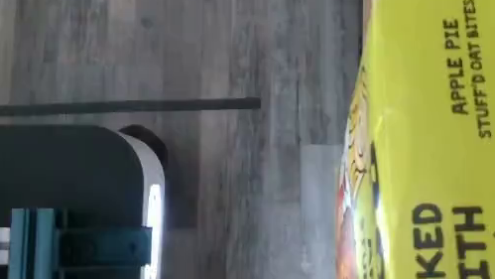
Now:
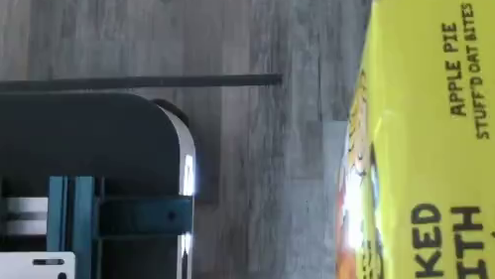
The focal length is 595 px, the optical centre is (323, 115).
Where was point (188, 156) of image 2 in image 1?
[155, 185]
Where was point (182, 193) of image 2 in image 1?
[145, 223]
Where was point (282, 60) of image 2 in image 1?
[260, 84]
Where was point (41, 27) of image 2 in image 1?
[23, 52]
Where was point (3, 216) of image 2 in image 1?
out of view
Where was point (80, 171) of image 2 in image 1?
[44, 202]
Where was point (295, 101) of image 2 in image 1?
[273, 125]
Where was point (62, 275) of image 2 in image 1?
out of view
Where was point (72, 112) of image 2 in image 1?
[38, 144]
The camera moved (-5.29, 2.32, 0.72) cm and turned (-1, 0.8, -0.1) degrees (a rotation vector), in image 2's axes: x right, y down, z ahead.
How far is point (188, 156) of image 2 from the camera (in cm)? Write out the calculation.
Same point in image 1: (155, 185)
Lens distortion: small
Without the rotation = (155, 185) rotated by (1, -0.8, 0.1) degrees = (146, 174)
Shift in x = 146 − 188 = -42 px
Pixels from centre = 146 − 323 = -177 px
Depth = (focal length × move right − pixels from centre × move ahead) / shift = (595 × (-5.29) − (-177) × 0.72) / (-42) = (-3147.55 − (-127.44)) / (-42) = -3020.11 / (-42) = 71.9 cm
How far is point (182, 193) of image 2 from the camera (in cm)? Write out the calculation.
Same point in image 1: (145, 223)
Lens distortion: small
Without the rotation = (145, 223) rotated by (1, -0.8, 0.1) degrees = (136, 212)
Shift in x = 136 − 182 = -46 px
Pixels from centre = 136 − 323 = -187 px
Depth = (focal length × move right − pixels from centre × move ahead) / shift = (595 × (-5.29) − (-187) × 0.72) / (-46) = (-3147.55 − (-134.64)) / (-46) = -3012.91 / (-46) = 65.5 cm
